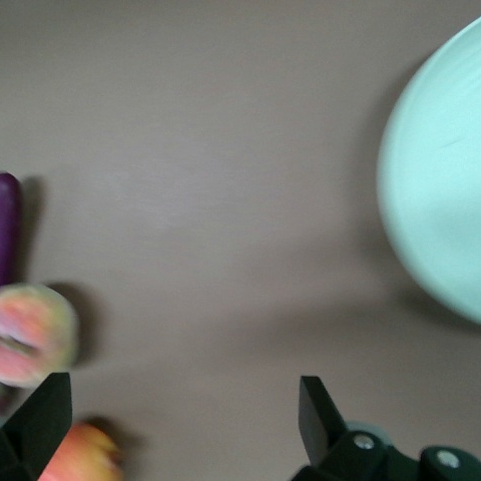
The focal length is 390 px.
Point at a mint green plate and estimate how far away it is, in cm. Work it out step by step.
Location: (455, 164)
Opposite edges: (454, 36), (454, 309)
Span in the image = 309 - 36 = 273 px
True span ≈ 19.1 cm
Depth = focal length × true span / span in the image = 390 × 19.1 / 273 = 27.3 cm
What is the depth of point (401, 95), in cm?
28.8
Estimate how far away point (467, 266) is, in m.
0.28
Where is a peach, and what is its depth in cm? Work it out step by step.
Location: (25, 336)
Opposite edges: (25, 285), (25, 386)
Span in the image = 386 - 285 = 101 px
True span ≈ 8.3 cm
Depth = focal length × true span / span in the image = 390 × 8.3 / 101 = 32.0 cm
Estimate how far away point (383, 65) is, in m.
0.29
